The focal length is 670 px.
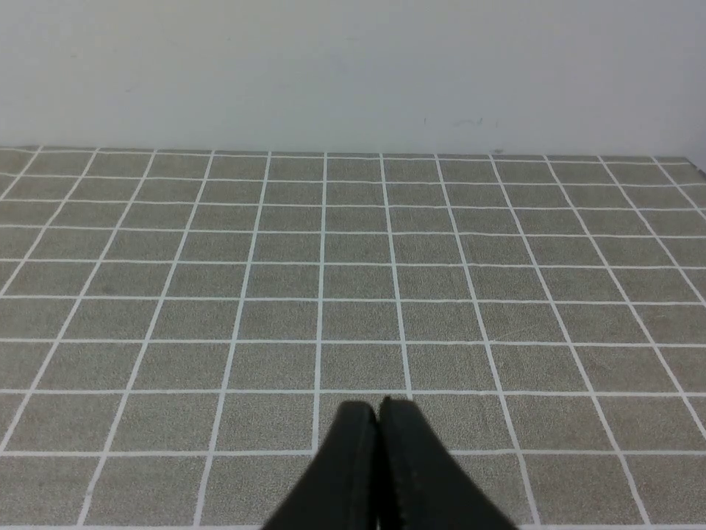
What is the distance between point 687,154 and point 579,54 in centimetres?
14.0

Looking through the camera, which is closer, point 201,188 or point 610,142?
point 201,188

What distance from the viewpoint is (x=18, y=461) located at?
0.982 feet

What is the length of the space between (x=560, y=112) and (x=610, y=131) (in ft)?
0.157

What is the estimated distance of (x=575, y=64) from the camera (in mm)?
530

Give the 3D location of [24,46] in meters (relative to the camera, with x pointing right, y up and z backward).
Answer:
(-0.252, 0.168, -0.520)

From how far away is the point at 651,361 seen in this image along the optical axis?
0.362 meters

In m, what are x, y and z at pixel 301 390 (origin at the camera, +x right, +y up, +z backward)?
(-0.026, -0.064, -0.339)

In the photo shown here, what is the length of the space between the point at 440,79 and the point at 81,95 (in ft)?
0.944

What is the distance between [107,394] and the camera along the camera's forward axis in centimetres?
33.5

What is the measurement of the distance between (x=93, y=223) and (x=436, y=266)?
24.0 cm

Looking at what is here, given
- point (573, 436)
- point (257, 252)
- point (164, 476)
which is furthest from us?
point (257, 252)

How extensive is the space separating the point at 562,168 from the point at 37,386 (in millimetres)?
419

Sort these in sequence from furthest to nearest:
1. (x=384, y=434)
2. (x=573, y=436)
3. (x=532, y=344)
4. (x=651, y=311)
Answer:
1. (x=651, y=311)
2. (x=532, y=344)
3. (x=573, y=436)
4. (x=384, y=434)

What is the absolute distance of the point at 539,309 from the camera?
0.397 m

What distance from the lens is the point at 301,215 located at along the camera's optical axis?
1.582 feet

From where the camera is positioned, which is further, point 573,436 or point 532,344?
point 532,344

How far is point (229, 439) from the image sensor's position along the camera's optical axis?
31.2 cm

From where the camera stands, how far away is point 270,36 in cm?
51.6

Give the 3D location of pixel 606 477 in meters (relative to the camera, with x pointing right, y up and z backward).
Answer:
(0.113, -0.095, -0.297)

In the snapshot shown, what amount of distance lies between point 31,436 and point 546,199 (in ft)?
1.242

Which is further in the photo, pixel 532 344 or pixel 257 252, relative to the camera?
pixel 257 252

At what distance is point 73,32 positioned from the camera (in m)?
0.514
